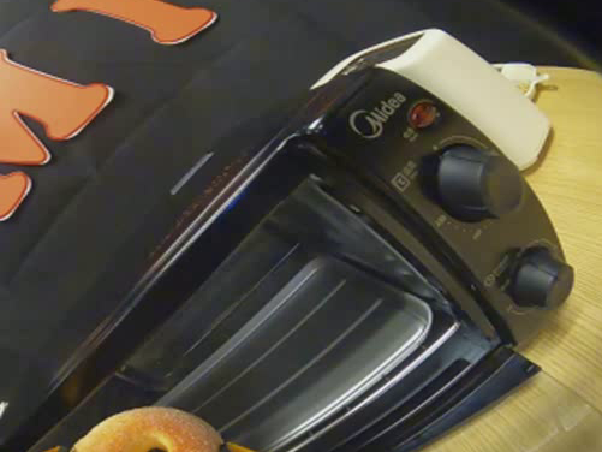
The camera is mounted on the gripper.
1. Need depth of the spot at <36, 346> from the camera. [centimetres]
Roughly 59.7 centimetres.
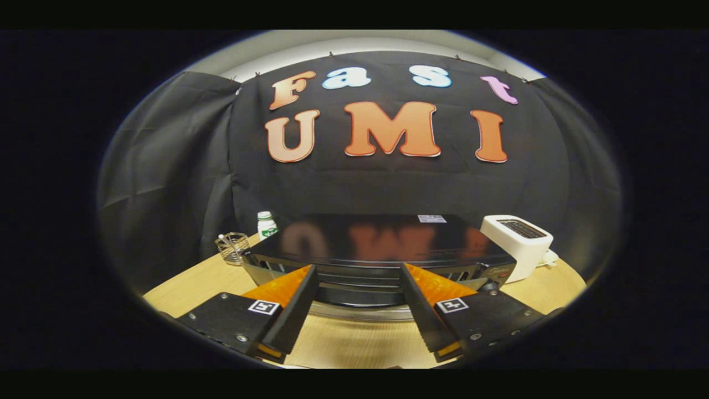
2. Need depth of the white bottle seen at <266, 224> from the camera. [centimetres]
Roughly 41.9 centimetres.
